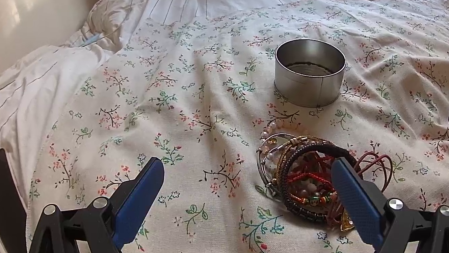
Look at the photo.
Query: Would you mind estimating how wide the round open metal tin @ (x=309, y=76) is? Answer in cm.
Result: 9.1 cm, roughly.
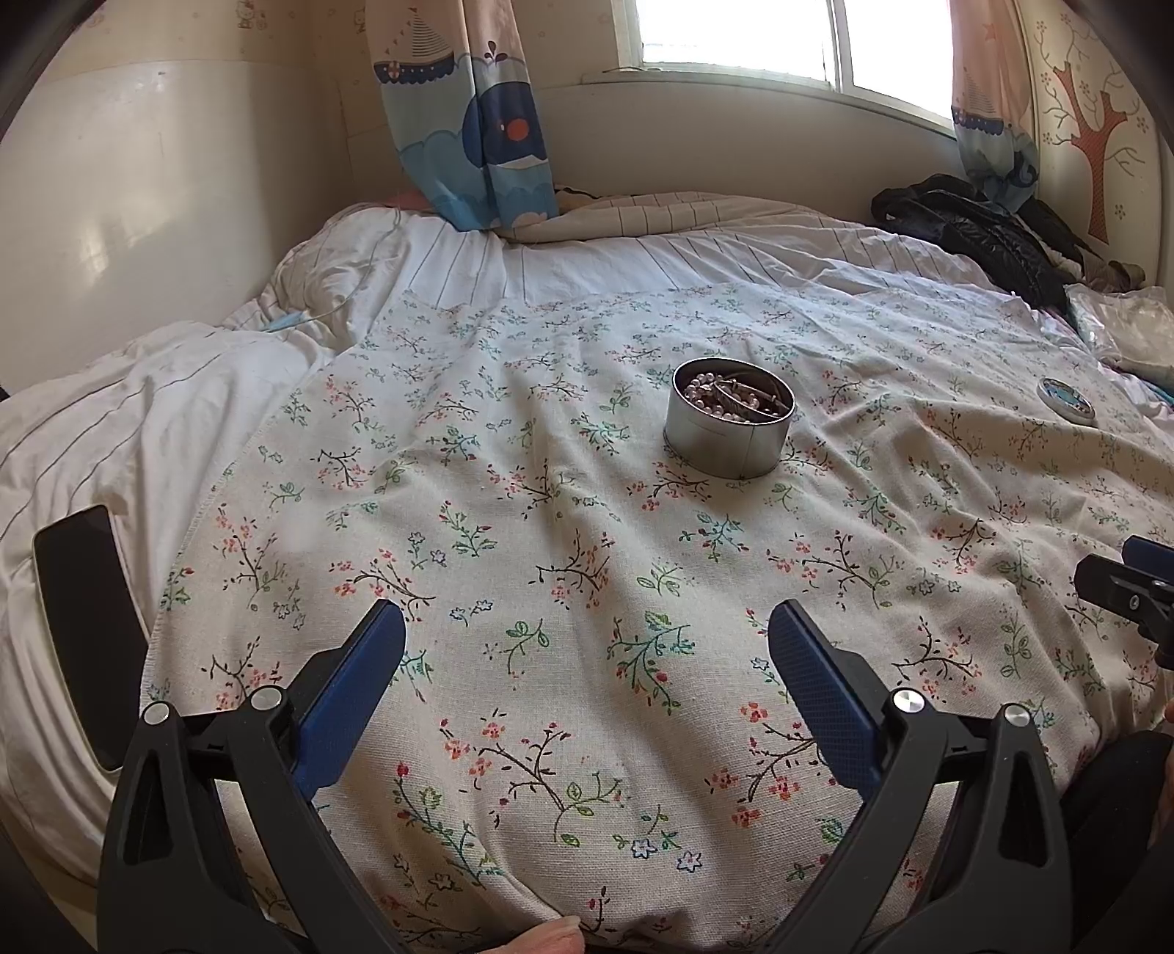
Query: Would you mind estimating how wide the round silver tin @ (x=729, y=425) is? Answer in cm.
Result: 9.1 cm, roughly.
